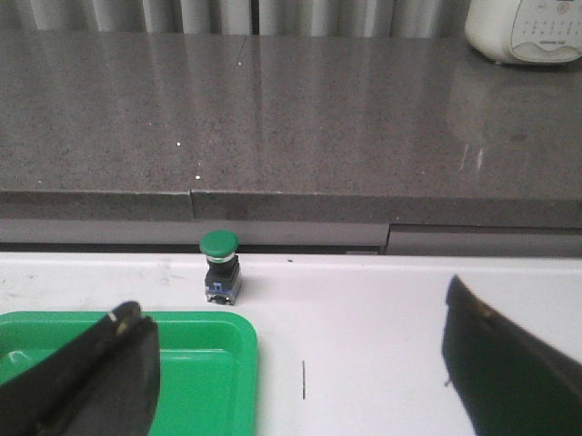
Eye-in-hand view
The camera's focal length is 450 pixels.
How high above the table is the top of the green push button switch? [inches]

around 2.9 inches

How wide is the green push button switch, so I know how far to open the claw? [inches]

around 1.5 inches

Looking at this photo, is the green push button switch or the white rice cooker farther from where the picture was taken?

the white rice cooker

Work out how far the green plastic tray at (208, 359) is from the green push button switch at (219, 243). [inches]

around 4.3 inches

